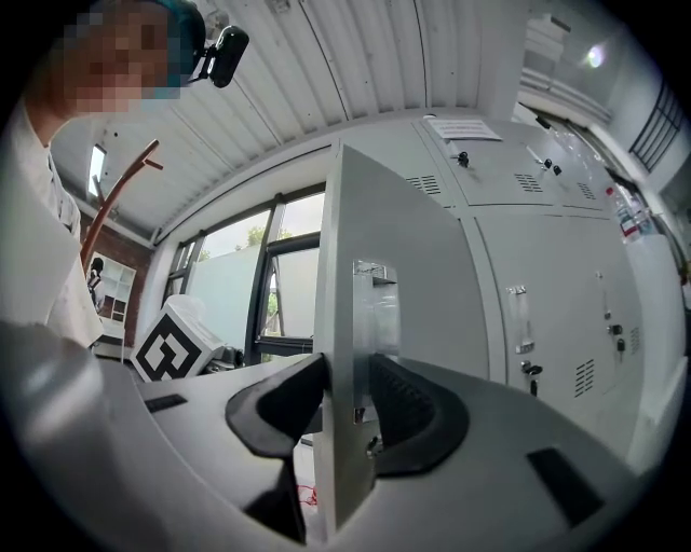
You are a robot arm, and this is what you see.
What distance is there between the door panel near x=400, y=271 and the point at x=439, y=291, in mm? No need to be exact. Answer in a sentence.
Answer: A straight line from the door panel near x=400, y=271 to the point at x=439, y=291 would be 55 mm long.
Which is at less depth: the point at x=301, y=264 or the door panel near x=400, y=271? Answer in a sentence.
Answer: Weighing the point at x=301, y=264 against the door panel near x=400, y=271 for camera distance, the nearer is the door panel near x=400, y=271.
The point at x=230, y=272: how much farther than the point at x=439, y=291, in mm? No need to be exact. Answer in a sentence.
Answer: In this image, the point at x=230, y=272 is behind the point at x=439, y=291 by roughly 1423 mm.
What is the distance between the camera and the point at x=254, y=331, in mm? No need to be exact. Answer in a sentence.
Answer: In this image, the depth of the point at x=254, y=331 is roughly 1135 mm.
In this picture, how far from the camera is the point at x=214, y=286, in mm? No need to be exact. Answer in a sentence.
Answer: The distance from the camera to the point at x=214, y=286 is 1593 mm.
Tell me the distance between the camera and the point at x=283, y=375. (in mm) No need to be exact. Answer in a sentence.
Answer: The estimated depth of the point at x=283, y=375 from the camera is 67 mm.
